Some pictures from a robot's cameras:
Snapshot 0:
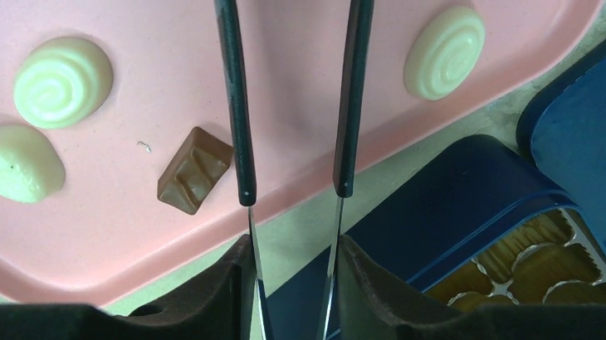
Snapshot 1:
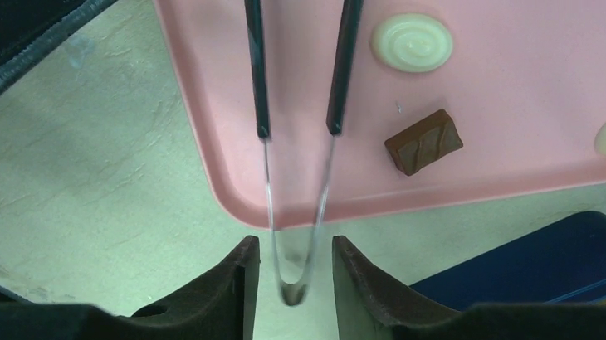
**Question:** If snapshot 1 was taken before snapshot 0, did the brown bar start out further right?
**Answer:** yes

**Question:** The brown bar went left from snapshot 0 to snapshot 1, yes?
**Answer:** no

